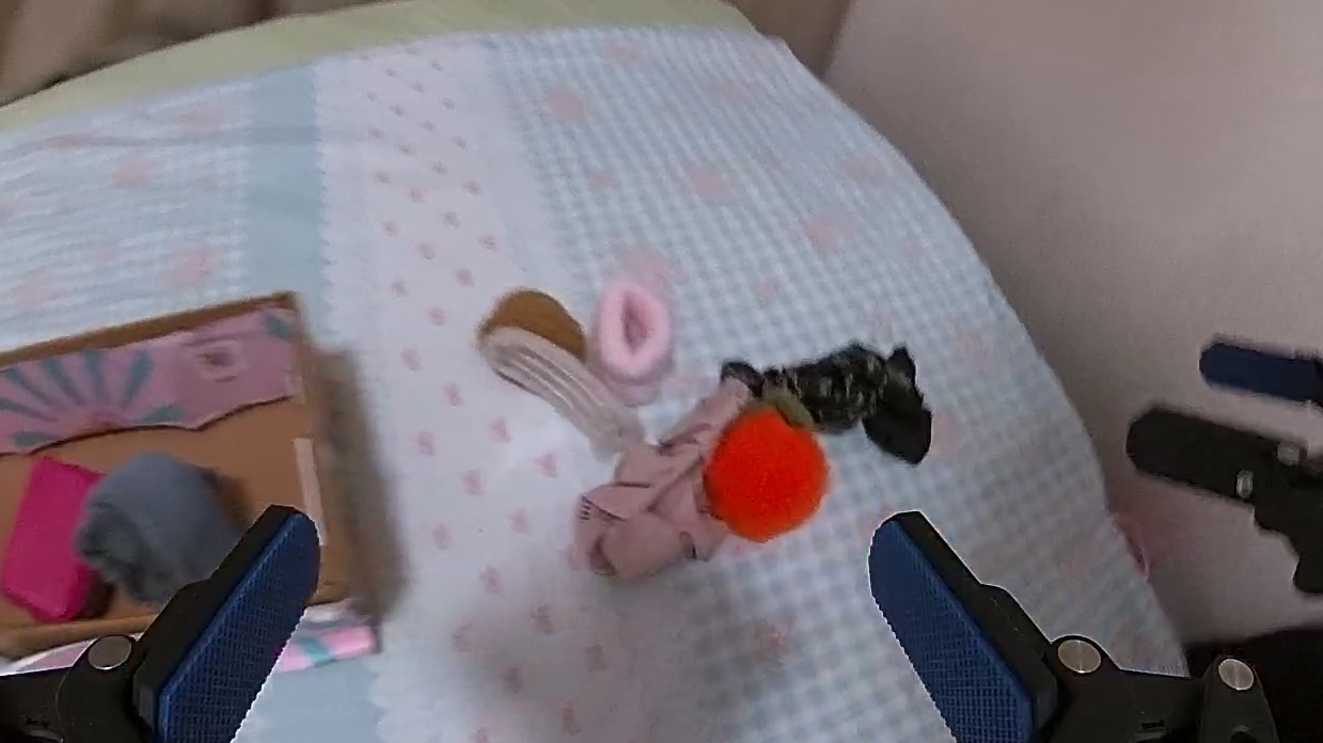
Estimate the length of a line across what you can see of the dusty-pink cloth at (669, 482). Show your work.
True size ≈ 7.9 cm
Endpoints: (643, 444), (716, 549)
Size in the image = √((716 − 643)² + (549 − 444)²) = 128 px
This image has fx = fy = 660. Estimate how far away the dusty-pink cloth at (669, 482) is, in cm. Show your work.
Distance = focal length × true size ÷ size in the image = 660 × 7.9 ÷ 128 = 40.7 cm
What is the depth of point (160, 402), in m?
0.36
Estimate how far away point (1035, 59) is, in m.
0.57
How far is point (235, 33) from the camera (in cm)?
67.7
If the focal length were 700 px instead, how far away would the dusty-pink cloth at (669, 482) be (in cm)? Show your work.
Distance = focal length × true size ÷ size in the image = 700 × 7.9 ÷ 128 = 43.2 cm
